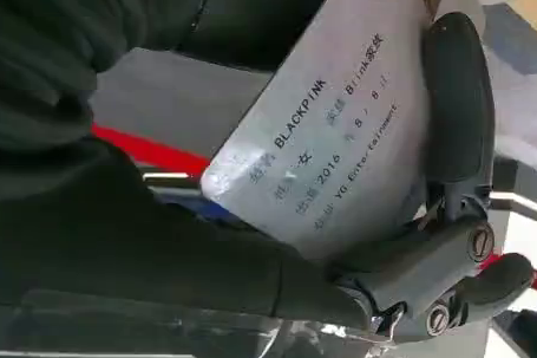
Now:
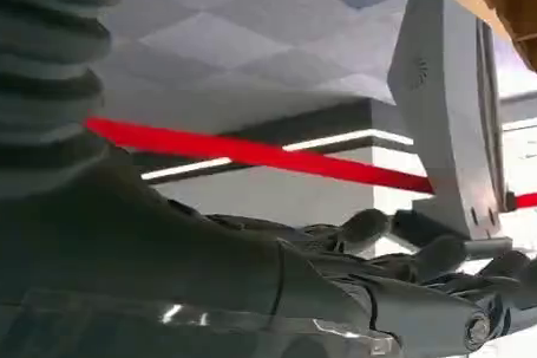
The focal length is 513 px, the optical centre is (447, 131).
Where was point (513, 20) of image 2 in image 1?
out of view
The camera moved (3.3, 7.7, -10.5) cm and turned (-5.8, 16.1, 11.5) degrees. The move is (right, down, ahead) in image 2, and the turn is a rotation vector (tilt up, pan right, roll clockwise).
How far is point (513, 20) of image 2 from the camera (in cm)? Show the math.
Same point in image 1: out of view, so can't triangulate
Depth: about 31.1 cm
